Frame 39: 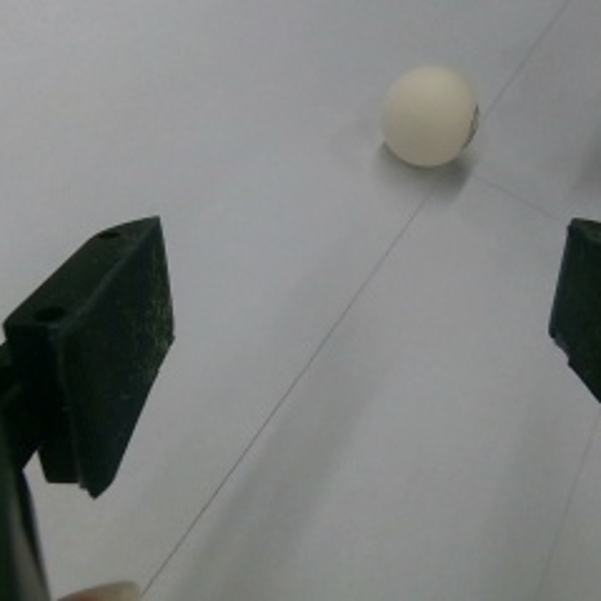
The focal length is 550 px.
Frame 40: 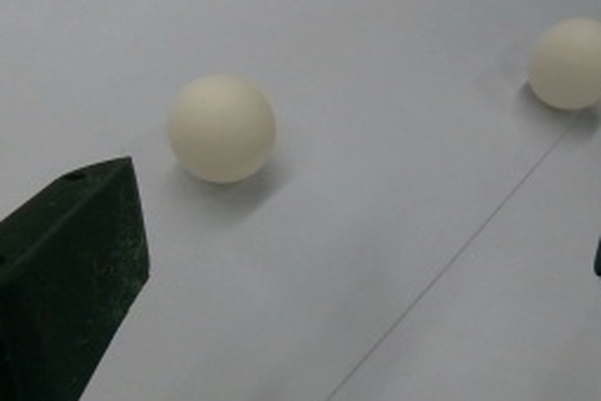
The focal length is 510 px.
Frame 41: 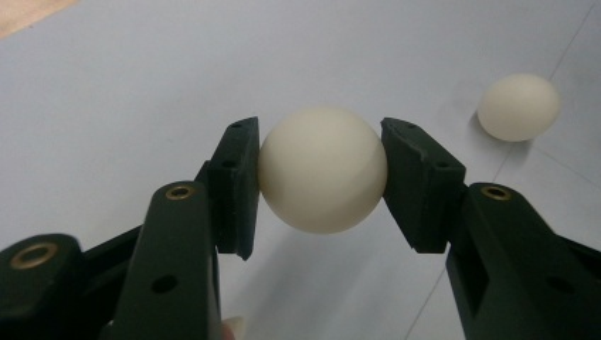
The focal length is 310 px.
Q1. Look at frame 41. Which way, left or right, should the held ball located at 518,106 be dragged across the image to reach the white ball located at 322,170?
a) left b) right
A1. a)

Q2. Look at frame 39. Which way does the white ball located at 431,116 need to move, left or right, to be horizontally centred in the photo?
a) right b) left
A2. b)

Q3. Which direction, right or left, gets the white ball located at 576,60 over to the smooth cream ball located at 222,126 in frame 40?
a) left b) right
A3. a)

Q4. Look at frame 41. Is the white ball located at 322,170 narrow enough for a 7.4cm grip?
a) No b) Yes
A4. b)

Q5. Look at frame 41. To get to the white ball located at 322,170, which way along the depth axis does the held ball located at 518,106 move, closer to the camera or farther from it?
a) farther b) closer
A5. b)

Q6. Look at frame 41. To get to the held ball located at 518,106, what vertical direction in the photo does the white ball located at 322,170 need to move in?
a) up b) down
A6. a)

